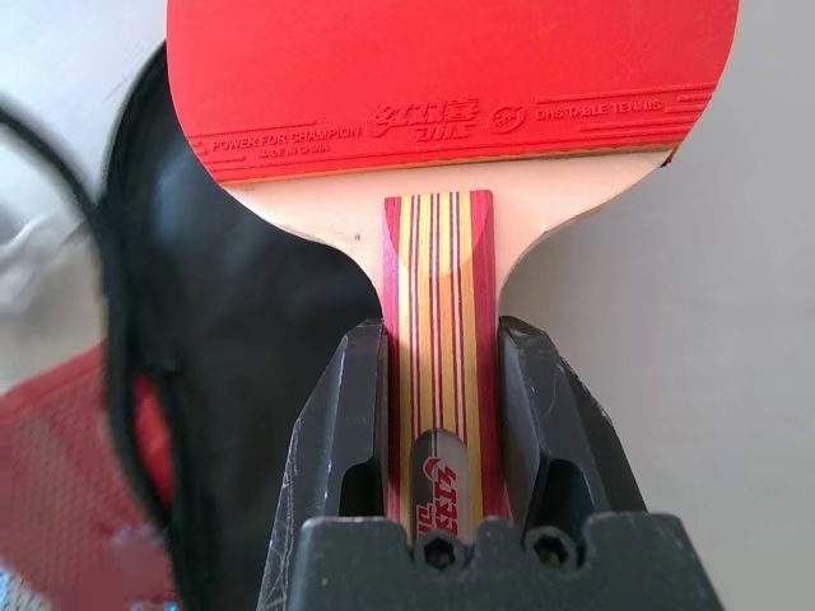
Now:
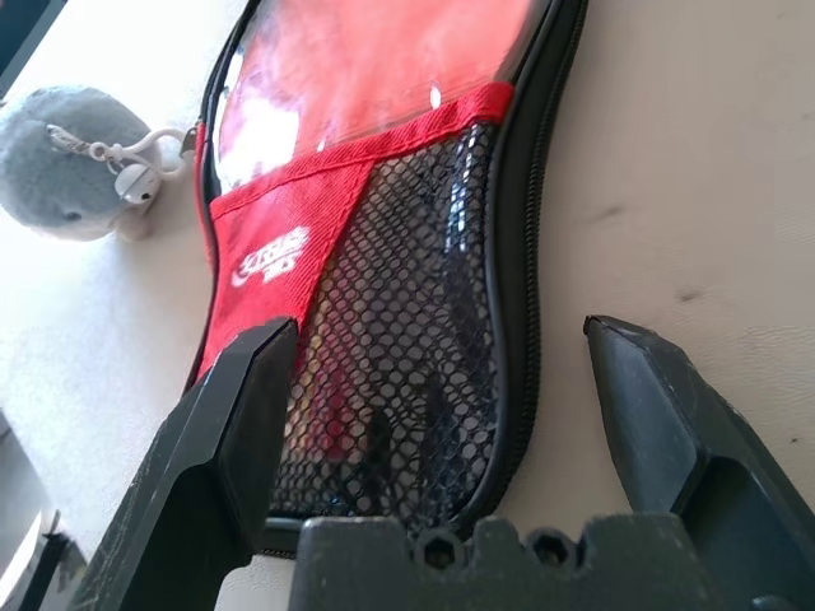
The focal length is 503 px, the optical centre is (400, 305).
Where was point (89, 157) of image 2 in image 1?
out of view
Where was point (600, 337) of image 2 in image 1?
on the gripper
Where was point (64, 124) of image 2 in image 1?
out of view
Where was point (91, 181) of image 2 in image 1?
out of view
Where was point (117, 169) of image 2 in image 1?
out of view
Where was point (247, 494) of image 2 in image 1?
on the gripper
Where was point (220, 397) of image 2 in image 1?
on the gripper
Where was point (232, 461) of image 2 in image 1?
on the gripper
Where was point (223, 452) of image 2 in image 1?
on the gripper
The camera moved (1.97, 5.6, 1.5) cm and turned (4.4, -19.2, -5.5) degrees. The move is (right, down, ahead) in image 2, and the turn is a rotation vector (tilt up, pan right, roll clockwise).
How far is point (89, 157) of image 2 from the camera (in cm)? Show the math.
Match in image 1: out of view, so can't triangulate
Depth ≈ 22.7 cm
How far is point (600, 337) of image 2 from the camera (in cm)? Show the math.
Match in image 1: it moves with the camera, so can't triangulate
Depth ≈ 11.2 cm
